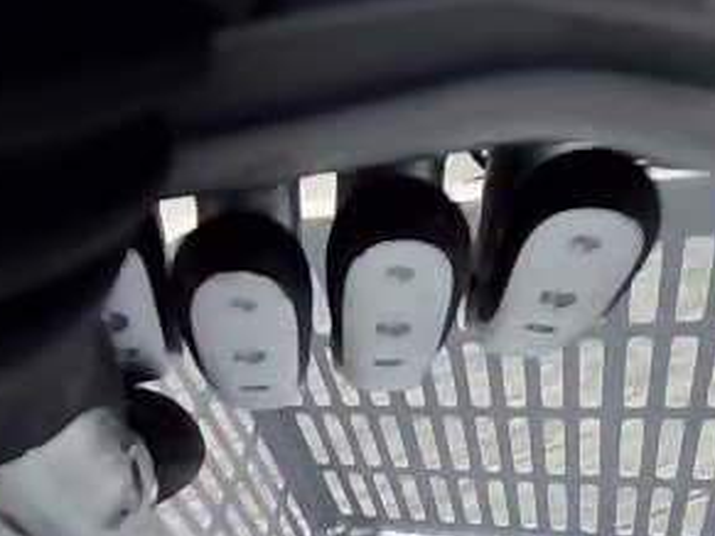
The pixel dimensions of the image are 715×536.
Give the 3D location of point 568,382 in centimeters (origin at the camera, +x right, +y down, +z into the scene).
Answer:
(7.9, 4.4, 29.0)

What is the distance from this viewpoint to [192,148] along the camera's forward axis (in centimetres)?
6.7

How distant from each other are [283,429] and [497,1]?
0.292 metres

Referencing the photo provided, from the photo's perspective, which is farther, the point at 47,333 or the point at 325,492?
the point at 325,492

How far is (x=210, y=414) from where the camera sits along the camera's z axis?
29.1cm

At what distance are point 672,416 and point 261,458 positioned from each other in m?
0.168

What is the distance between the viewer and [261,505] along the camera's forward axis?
32.7 centimetres

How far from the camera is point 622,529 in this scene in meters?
0.332

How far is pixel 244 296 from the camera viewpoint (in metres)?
0.086

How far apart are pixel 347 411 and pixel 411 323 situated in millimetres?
266

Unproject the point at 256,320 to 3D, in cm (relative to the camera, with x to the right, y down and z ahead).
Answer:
(-1.2, 0.6, 9.0)

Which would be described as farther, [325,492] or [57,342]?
[325,492]

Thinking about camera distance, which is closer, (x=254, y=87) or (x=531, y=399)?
(x=254, y=87)

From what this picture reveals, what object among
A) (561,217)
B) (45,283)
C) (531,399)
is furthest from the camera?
(531,399)

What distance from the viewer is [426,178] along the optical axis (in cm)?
9.1

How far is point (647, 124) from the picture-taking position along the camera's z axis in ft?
0.223

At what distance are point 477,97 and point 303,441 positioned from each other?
300 millimetres

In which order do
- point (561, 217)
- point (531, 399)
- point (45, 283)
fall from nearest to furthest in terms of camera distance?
point (45, 283) < point (561, 217) < point (531, 399)

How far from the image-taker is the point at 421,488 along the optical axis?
0.352 metres

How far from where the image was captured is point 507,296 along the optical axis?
0.099 m

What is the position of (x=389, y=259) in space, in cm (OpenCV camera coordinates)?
(0.3, -0.1, 8.7)

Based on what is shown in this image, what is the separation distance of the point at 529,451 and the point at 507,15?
0.278 metres

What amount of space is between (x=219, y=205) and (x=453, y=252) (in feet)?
0.090
